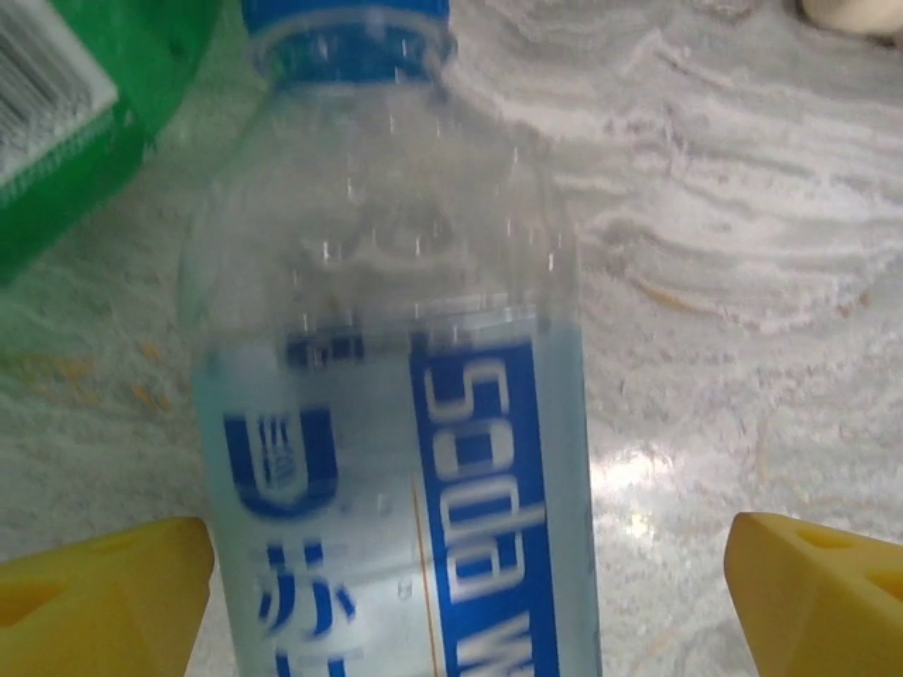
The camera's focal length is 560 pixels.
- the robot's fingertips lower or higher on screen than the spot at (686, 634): higher
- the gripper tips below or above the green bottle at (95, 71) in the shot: below
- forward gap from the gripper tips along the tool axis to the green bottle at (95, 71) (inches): 0.3
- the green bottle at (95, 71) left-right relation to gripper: left
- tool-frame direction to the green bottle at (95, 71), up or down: up
